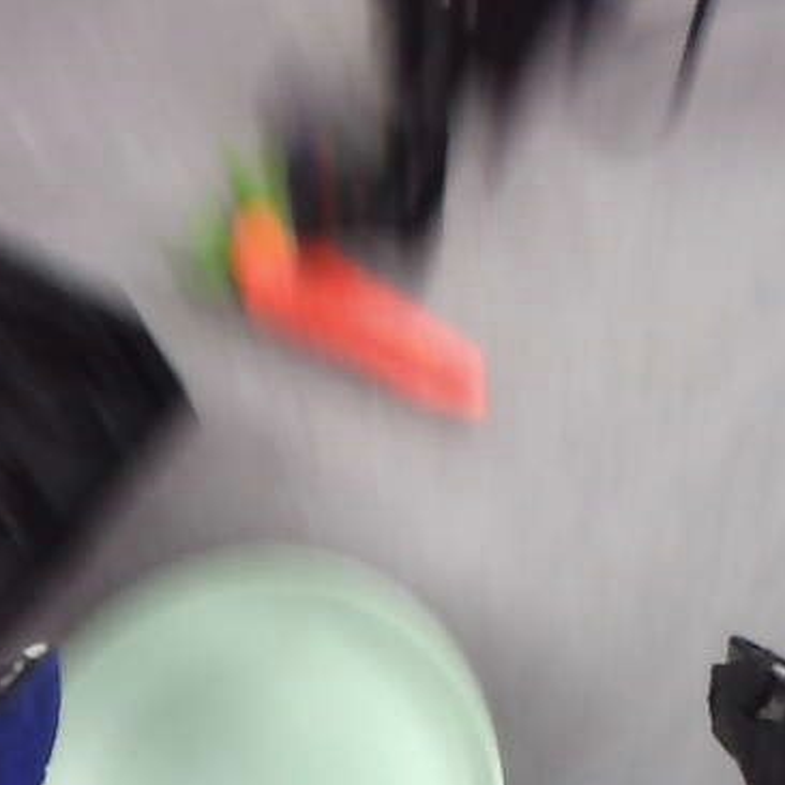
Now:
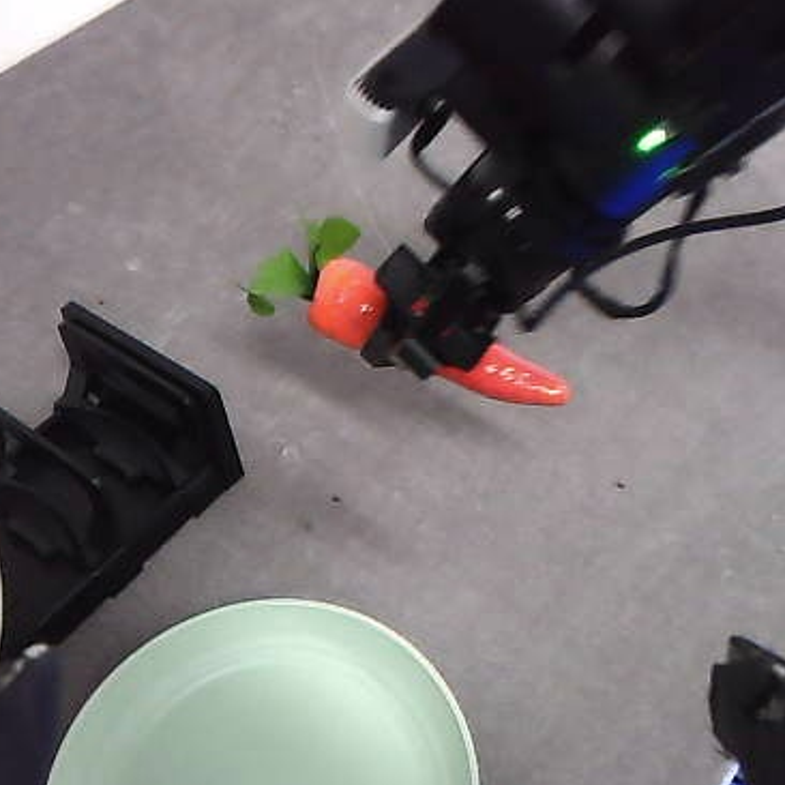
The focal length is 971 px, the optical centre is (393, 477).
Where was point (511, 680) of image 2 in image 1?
[534, 626]
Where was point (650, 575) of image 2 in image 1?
[694, 475]
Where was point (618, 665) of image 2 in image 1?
[663, 593]
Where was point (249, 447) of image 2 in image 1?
[197, 370]
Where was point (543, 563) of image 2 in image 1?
[561, 474]
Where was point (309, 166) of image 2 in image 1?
[235, 5]
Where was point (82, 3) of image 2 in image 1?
out of view
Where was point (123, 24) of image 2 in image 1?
out of view
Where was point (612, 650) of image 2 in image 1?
[654, 575]
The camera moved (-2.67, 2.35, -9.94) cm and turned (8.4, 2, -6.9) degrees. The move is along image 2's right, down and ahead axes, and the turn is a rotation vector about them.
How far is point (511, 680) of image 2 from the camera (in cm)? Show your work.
Match in image 1: (534, 626)
Lens distortion: small
Without the rotation = (534, 626) rotated by (-8.4, -2, 6.9) degrees = (476, 789)
Shift in y = 789 - 680 = 109 px
Pixels from centre = 789 - 477 = 312 px
Depth = (focal length × move down - pixels from centre × move ahead) / shift = (971 × 2.35 - 312 × (-9.94)) / 109 = (2281.85 - (-3101.28)) / 109 = 5383.13 / 109 = 49.4 cm
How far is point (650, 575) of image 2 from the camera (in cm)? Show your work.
Match in image 1: (694, 475)
Lens distortion: small
Without the rotation = (694, 475) rotated by (-8.4, -2, 6.9) degrees = (650, 652)
Shift in y = 652 - 575 = 77 px
Pixels from centre = 652 - 477 = 175 px
Depth = (focal length × move down - pixels from centre × move ahead) / shift = (971 × 2.35 - 175 × (-9.94)) / 77 = (2281.85 - (-1739.5)) / 77 = 4021.35 / 77 = 52.2 cm
